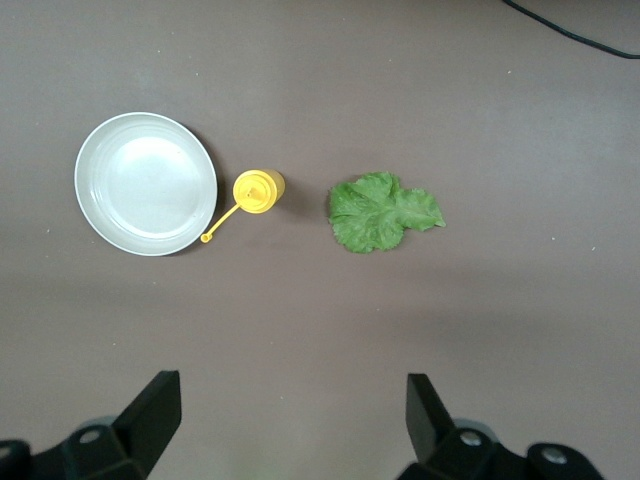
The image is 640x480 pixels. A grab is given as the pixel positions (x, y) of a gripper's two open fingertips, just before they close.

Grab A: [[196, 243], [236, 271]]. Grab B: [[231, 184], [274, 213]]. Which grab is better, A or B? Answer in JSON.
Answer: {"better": "B", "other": "misses"}

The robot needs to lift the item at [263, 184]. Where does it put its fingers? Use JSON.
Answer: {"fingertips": [[229, 181], [273, 217]]}

